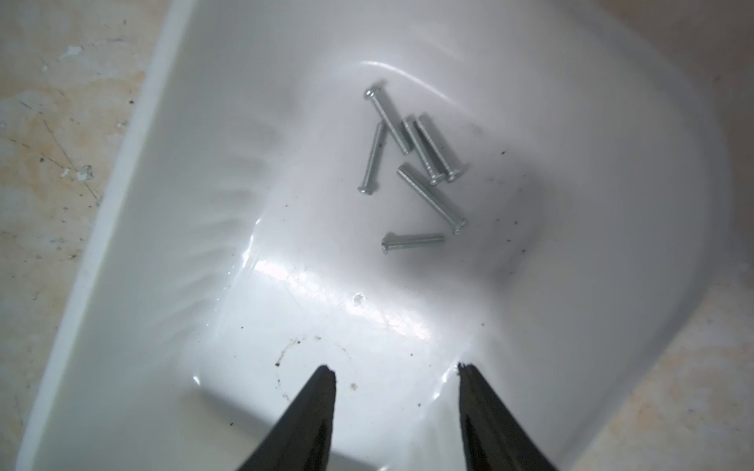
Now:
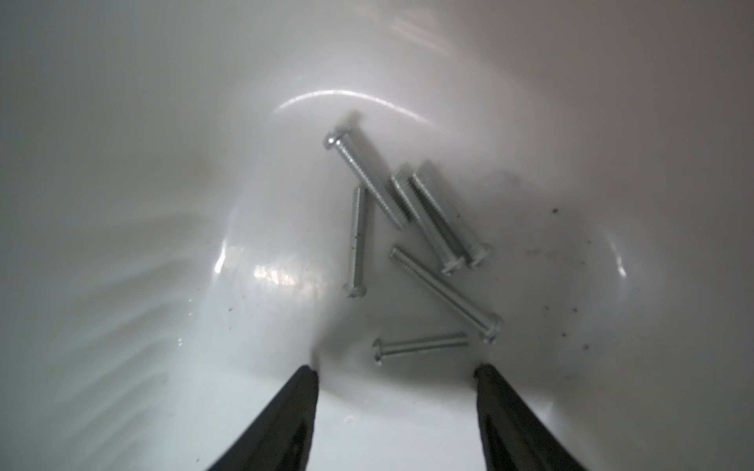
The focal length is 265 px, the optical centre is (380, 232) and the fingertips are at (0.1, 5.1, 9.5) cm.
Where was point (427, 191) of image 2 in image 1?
[425, 130]
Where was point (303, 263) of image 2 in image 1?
[338, 174]
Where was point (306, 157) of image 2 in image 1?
[348, 105]
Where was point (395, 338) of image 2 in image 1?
[395, 235]
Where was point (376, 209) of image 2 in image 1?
[390, 139]
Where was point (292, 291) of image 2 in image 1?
[329, 193]
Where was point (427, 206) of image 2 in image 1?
[423, 140]
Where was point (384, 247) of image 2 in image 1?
[393, 166]
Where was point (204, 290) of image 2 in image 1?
[272, 189]
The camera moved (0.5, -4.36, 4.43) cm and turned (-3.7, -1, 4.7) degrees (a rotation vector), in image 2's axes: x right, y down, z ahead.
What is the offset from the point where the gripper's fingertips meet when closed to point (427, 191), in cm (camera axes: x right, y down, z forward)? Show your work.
Same point in image 1: (425, 130)
Lens distortion: small, but non-square pixels can throw off triangulation
Depth by eye ≈ 7.8 cm
Right of the camera = (x − centre x) × depth ÷ focal length = (427 − 380) × 7.8 ÷ 265 = 1.4 cm
Down from the camera = (y − centre y) × depth ÷ focal length = (191 − 232) × 7.8 ÷ 265 = -1.2 cm
Offset = (right, down, depth) − fingertips = (1.4, -1.2, 7.8) − (0.1, 5.1, 9.5) = (1.3, -6.3, -1.7) cm
Between the fingers? no
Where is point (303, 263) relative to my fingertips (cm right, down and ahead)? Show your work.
Same point in image 1: (338, 174)
Lens distortion: small
Without the rotation = (338, 174) rotated by (3.7, 1, -4.7) degrees = (337, 160)
Parallax in y = 160 − 263 = -103 px
Pixels from centre = 160 − 232 = -72 px
Depth = (focal length × move down − pixels from centre × move ahead) ÷ parallax = (265 × (-4.36) − (-72) × 4.43) ÷ (-103) = (-1155.4 − (-318.96)) ÷ (-103) = -836.44 ÷ (-103) = 8.1 cm
Right of the camera = (x − centre x) × depth ÷ focal length = (303 − 380) × 8.1 ÷ 265 = -2.4 cm
Down from the camera = (y − centre y) × depth ÷ focal length = (263 − 232) × 8.1 ÷ 265 = 0.9 cm
Offset = (right, down, depth) − fingertips = (-2.4, 0.9, 8.1) − (0.1, 5.1, 9.5) = (-2.5, -4.2, -1.4) cm
Between the fingers? no
